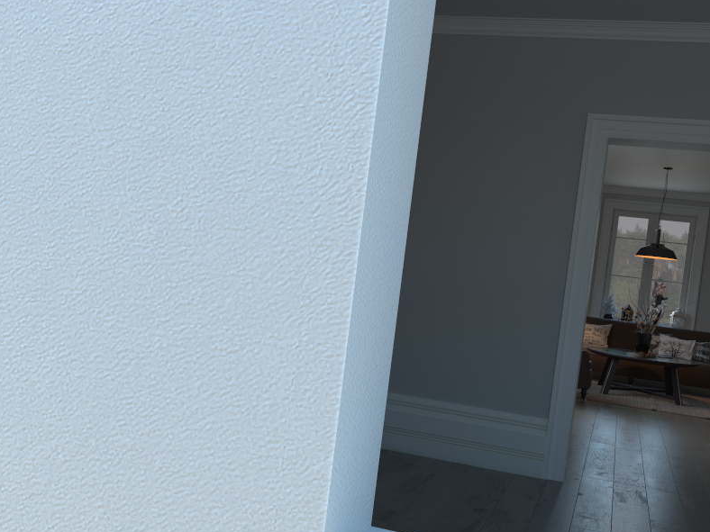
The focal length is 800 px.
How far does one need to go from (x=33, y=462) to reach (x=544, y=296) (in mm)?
4047

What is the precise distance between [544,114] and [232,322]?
13.7 feet

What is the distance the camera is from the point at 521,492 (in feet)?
14.2

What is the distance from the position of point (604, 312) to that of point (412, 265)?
7.18m

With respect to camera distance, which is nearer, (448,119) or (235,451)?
(235,451)

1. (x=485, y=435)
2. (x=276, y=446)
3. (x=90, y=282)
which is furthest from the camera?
(x=485, y=435)

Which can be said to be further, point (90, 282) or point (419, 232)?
point (419, 232)

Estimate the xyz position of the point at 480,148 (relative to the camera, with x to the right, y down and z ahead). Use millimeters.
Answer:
(781, -726, 4953)

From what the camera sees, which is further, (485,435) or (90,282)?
(485,435)

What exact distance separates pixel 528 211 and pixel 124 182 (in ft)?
13.3

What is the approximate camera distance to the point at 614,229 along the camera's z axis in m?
11.6

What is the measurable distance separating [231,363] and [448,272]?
4081mm

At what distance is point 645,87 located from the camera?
15.3ft

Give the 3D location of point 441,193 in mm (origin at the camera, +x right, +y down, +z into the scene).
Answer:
(542, -459, 5024)

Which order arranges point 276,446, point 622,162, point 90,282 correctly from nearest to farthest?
point 276,446 < point 90,282 < point 622,162

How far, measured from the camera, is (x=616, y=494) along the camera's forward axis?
179 inches

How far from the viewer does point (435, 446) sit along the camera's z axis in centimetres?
493

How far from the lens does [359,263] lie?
934 millimetres

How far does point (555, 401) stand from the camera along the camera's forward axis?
471 cm

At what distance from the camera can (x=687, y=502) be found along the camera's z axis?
453 cm

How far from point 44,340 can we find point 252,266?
1.03 feet

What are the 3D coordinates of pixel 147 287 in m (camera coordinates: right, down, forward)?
(-0.26, 0.03, 1.02)

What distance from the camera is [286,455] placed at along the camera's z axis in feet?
3.11
